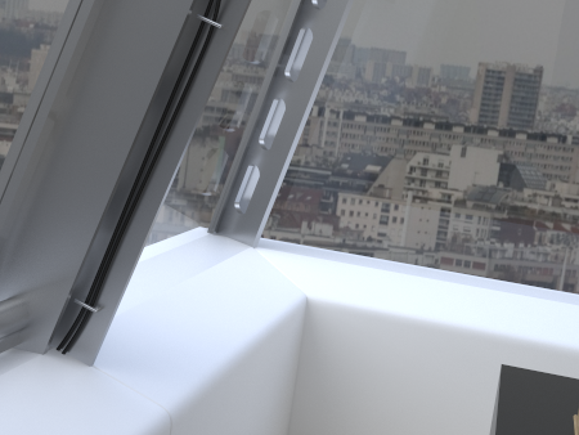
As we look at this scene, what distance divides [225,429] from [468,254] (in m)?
1.73

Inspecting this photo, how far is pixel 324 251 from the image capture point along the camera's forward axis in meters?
4.81

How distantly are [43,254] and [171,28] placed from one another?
1.95 feet

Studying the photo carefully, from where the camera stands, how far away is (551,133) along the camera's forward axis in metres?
4.41

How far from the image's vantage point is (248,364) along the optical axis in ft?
11.3

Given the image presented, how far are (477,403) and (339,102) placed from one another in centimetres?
127

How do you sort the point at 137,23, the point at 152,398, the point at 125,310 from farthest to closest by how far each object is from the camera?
the point at 125,310, the point at 152,398, the point at 137,23

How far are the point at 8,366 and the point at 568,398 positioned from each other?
3.91 ft

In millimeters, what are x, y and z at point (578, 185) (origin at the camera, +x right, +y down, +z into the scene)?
(1090, -121, 4457)

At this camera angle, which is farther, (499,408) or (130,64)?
(130,64)

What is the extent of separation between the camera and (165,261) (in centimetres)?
402

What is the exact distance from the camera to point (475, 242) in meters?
4.64

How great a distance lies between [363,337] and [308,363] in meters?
0.24

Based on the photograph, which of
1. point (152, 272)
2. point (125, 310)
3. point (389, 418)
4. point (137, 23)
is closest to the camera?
point (137, 23)

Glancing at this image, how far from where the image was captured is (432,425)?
4257 mm

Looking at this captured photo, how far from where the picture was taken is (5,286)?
2.60 meters

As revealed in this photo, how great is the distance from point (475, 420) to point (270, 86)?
149 centimetres

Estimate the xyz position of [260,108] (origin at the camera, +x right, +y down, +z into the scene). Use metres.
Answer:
(-0.12, -0.43, 4.56)

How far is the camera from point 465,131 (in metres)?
4.49

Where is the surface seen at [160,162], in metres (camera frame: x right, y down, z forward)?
(-0.29, -0.12, 2.59)

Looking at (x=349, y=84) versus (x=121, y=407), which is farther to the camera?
(x=349, y=84)

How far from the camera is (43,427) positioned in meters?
2.26

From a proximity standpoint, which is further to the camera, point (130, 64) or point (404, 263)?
point (404, 263)
